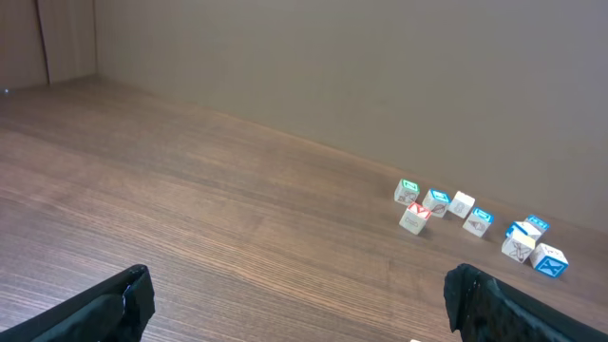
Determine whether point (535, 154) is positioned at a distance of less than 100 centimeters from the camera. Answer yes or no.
Yes
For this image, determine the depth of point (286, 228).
38 centimeters
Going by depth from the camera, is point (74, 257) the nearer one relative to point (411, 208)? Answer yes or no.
Yes
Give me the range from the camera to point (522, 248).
44 centimeters
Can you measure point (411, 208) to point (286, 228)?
19 centimeters
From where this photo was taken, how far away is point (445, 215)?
51 centimeters
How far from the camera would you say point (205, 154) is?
48 centimeters
